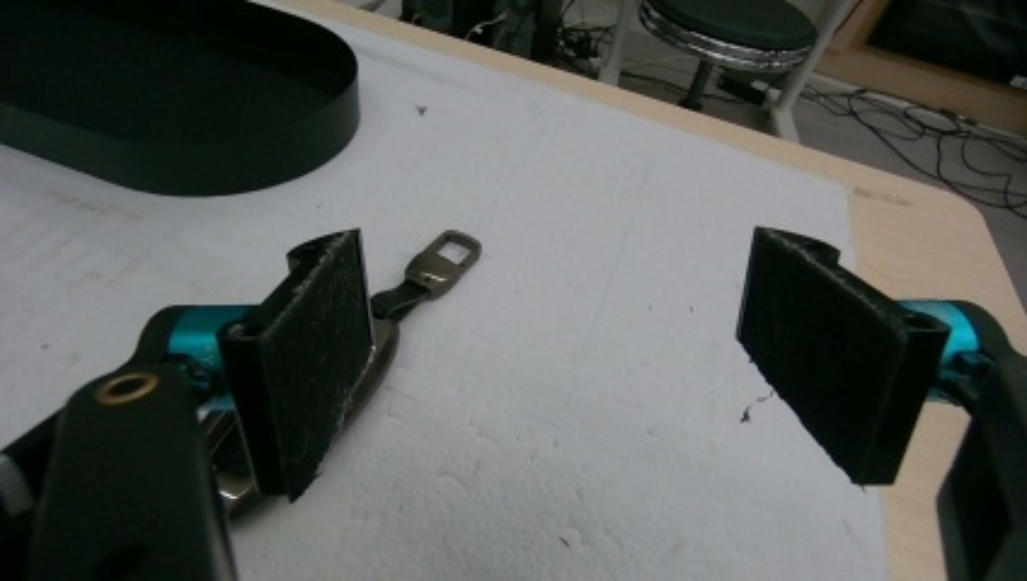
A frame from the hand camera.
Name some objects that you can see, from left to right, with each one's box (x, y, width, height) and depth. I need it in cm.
1. black oval tray: [0, 0, 358, 196], 30.8 cm
2. black keychain strap: [371, 230, 111, 92], 23.6 cm
3. black cable: [802, 87, 225, 131], 189.2 cm

